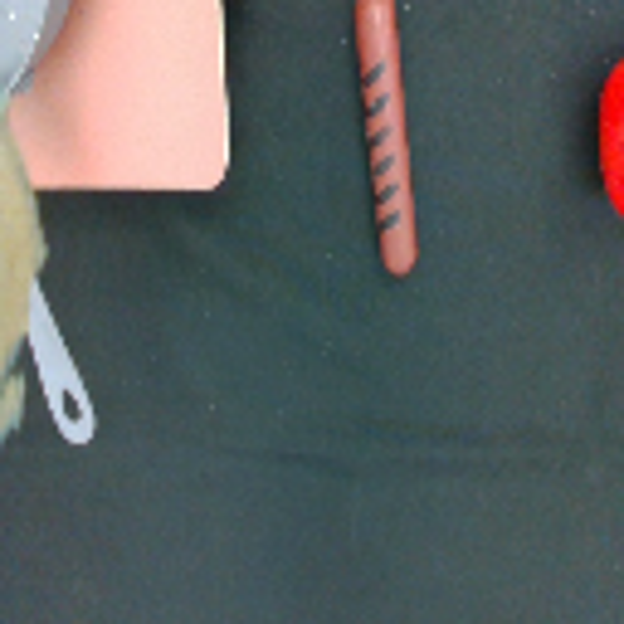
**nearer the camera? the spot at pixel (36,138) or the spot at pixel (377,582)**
spot at pixel (36,138)

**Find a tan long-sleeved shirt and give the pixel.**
no tan long-sleeved shirt visible

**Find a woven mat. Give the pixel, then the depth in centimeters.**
not visible

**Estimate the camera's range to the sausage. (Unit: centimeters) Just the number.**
29.8

